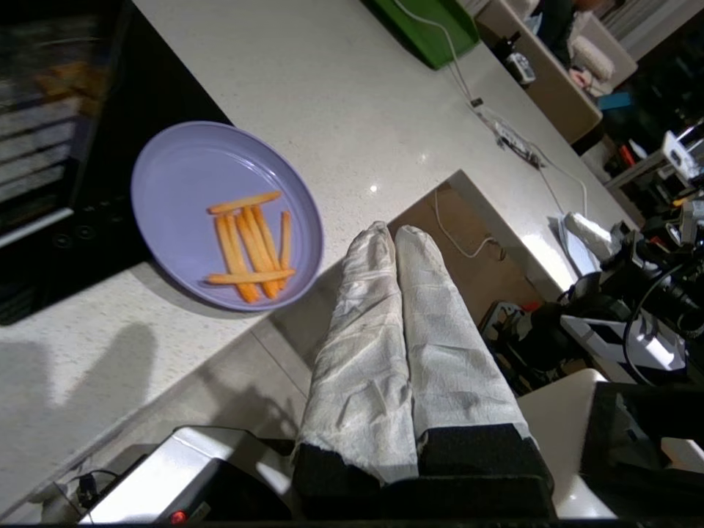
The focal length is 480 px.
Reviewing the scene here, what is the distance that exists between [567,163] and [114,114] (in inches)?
41.43

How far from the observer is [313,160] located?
60.7 centimetres

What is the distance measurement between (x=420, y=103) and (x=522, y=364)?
1.584ft

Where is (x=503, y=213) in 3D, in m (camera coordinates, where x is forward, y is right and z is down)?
(0.866, 0.273, -0.092)

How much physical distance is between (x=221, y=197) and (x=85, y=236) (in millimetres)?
131

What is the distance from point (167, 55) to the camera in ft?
1.712

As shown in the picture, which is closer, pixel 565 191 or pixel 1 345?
pixel 1 345

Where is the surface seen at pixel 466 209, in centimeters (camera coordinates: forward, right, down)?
(88.6, 21.2, -10.0)

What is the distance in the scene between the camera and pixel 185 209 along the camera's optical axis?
429 millimetres

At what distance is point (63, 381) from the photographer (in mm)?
321

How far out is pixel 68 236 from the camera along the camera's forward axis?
0.366 m

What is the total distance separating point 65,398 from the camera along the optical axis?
1.040 ft

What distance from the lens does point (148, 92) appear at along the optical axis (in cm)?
48.2

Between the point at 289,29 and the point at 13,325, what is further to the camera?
the point at 289,29

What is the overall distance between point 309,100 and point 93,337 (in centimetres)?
44.9

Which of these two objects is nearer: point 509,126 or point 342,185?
point 342,185

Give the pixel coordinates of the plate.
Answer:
(184,182)

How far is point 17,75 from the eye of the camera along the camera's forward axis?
0.645 feet
